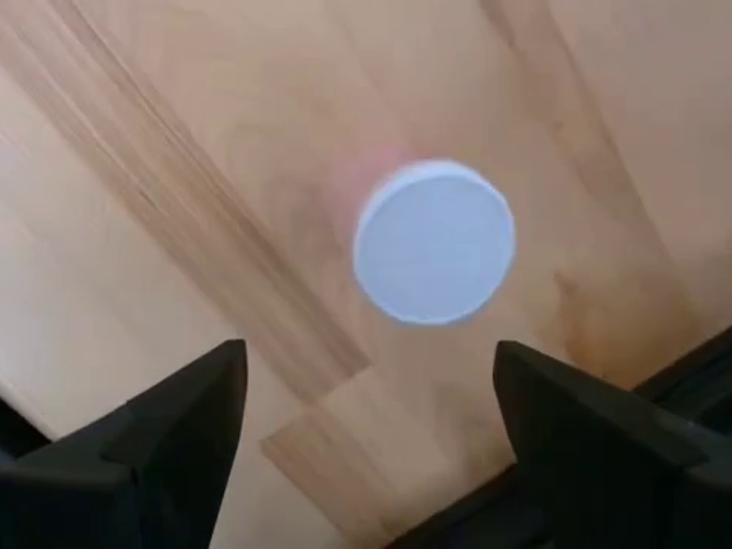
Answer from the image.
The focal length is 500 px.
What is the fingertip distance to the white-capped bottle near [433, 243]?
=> About 4.0 cm.
